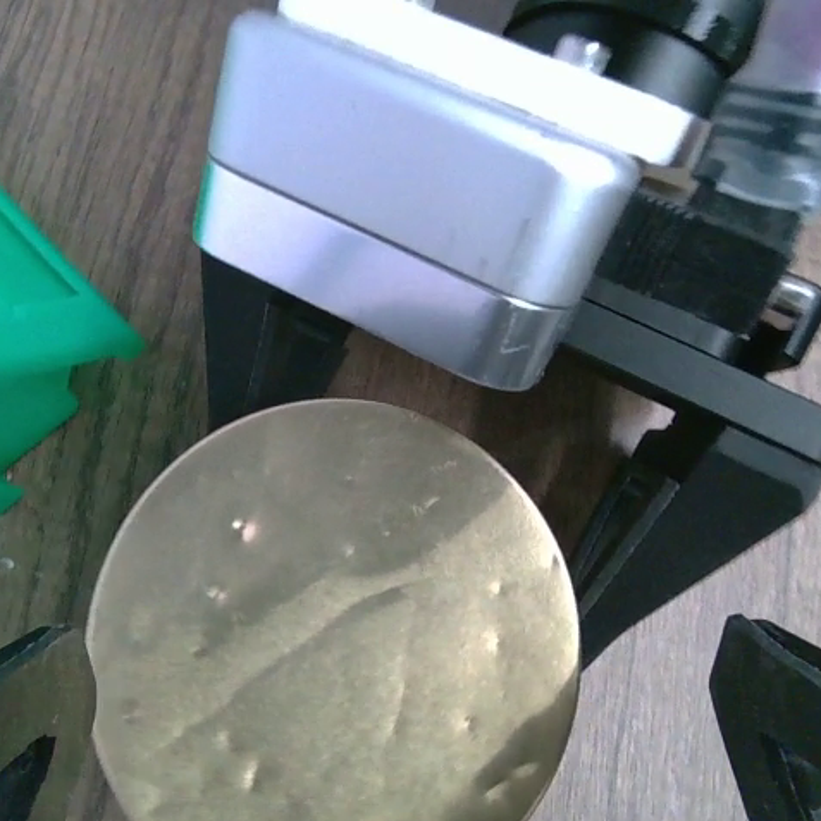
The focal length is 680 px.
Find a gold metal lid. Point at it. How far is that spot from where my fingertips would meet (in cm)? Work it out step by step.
Where the fingertips would meet: at (403, 664), depth ≈ 9.5 cm
Gold metal lid: at (333, 637), depth ≈ 11.1 cm
Ahead = object depth - fingertip depth = 11.1 - 9.5 = 1.6 cm
Right of the fingertips ≈ -1.2 cm
Down from the fingertips ≈ 0.1 cm
Distance = √(ahead² + right² + down²) = √(1.6² + (-1.2)² + 0.1²) = 2.0 cm
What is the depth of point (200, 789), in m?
0.10
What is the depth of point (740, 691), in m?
0.09
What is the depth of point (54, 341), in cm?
14.5
